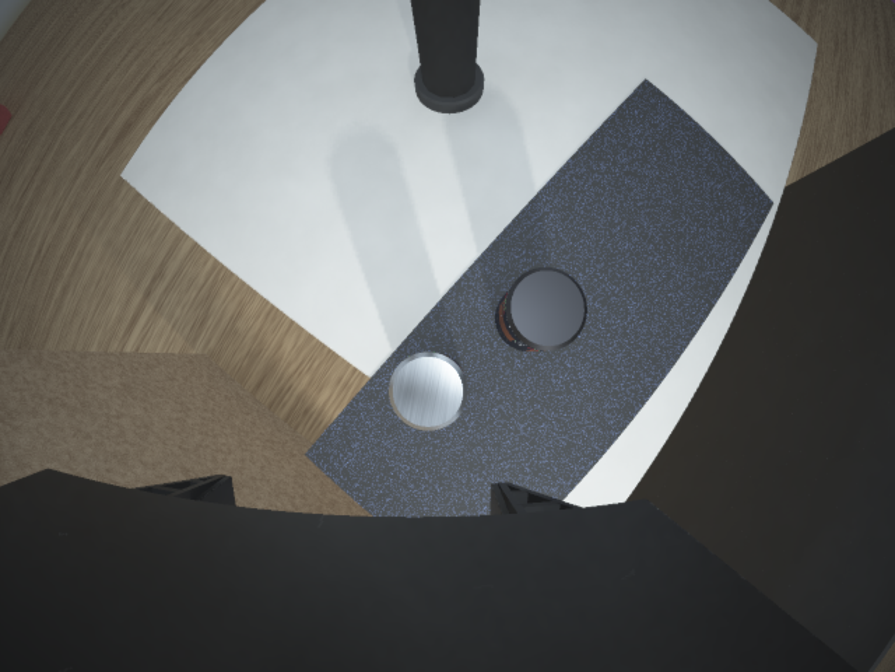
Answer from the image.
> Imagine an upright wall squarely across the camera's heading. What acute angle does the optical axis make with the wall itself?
~3 deg
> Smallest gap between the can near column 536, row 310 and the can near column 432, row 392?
~55 mm
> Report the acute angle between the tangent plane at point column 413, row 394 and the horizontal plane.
~0 deg
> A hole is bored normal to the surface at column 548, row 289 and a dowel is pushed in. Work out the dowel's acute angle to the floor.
~90 deg
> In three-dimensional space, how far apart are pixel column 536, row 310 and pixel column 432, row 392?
~113 mm
